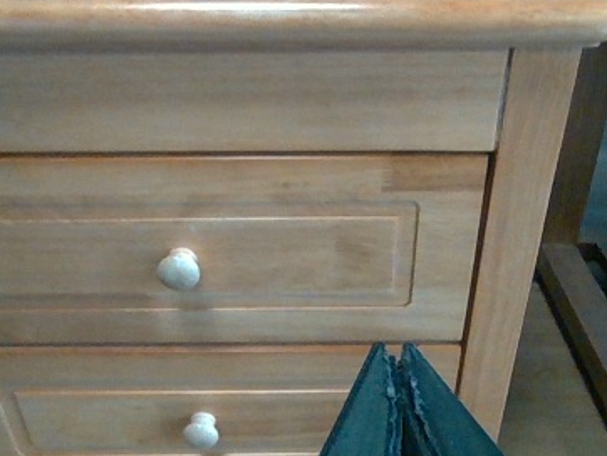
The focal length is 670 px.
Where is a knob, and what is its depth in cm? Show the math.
Location: (178, 269)
Opposite edges: (158, 269), (200, 269)
Span in pixels = 200 − 158 = 42 px
Real span ≈ 2.4 cm
Depth = focal length × real span ÷ span in pixels = 670 × 2.4 ÷ 42 = 38.3 cm
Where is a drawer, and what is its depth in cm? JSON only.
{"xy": [37, 250], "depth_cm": 41.0}
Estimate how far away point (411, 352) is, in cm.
9.8
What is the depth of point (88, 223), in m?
0.40
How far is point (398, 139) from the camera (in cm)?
37.2
